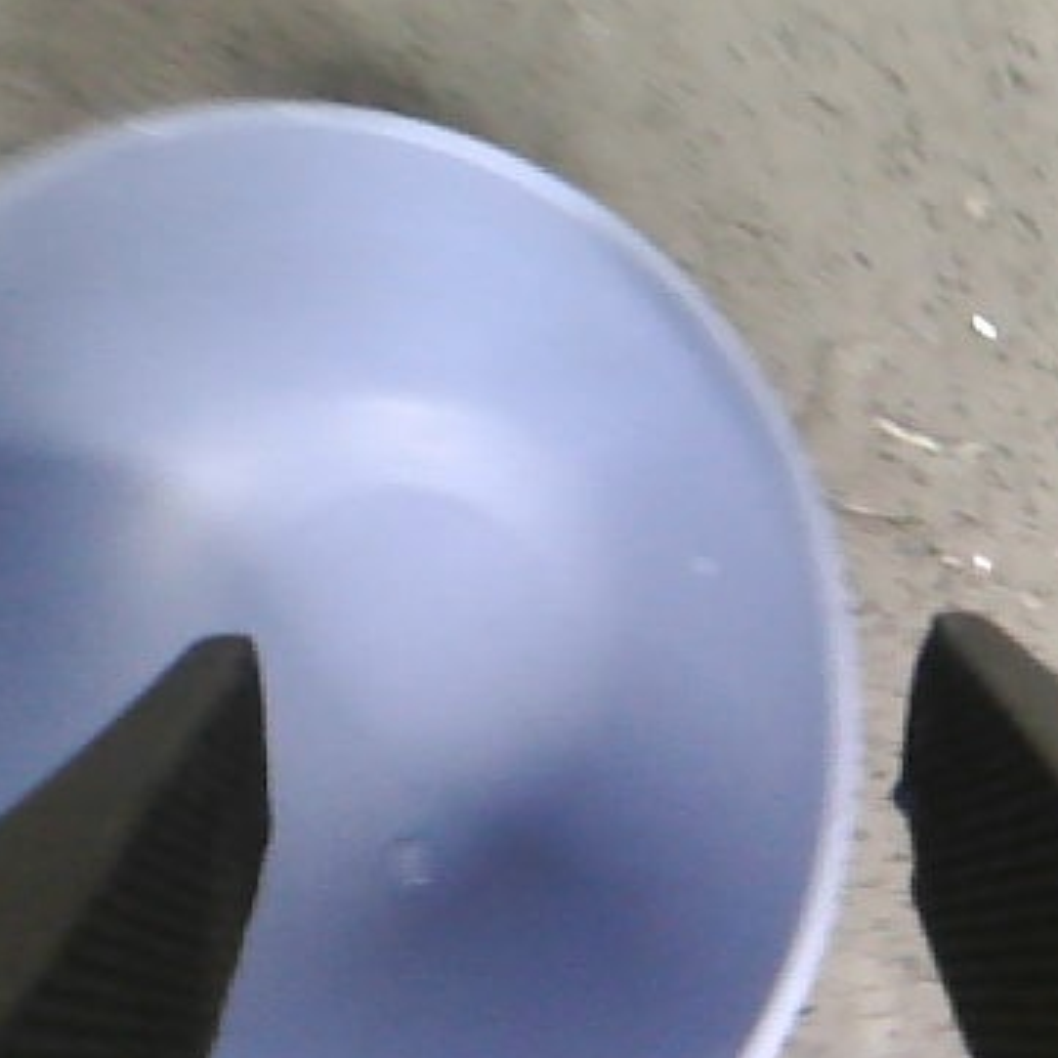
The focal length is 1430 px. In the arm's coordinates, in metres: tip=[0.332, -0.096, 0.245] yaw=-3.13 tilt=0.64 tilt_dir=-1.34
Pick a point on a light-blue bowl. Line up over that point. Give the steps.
Light-blue bowl: pixel (315, 382)
Going straight down, the gripper lands at: (707, 726)
Error right in the picture ~ -0.066 m
Error up in the picture ~ 0.059 m
Picture right, in the arm's axes = (cos(yaw), sin(yaw)) = (cos(-3.13), sin(-3.13)) = (-1.000, -0.012)
Picture up, in the arm's axes = (-sin(yaw), cos(yaw)) = (0.012, -1.000)
Move = error right * picture right + error up * picture up = -0.066 * (-1.000, -0.012) + 0.059 * (0.012, -1.000) = (0.067, -0.058) m
Goal = tip + move = (0.332, -0.096) + (0.067, -0.058) = (0.399, -0.154) m
Distance to move = sqrt(0.067**2 + (-0.058)**2) = 0.089 m
Lined up before the move (within 0.02 m)? 0.089 >= 0.02, so no
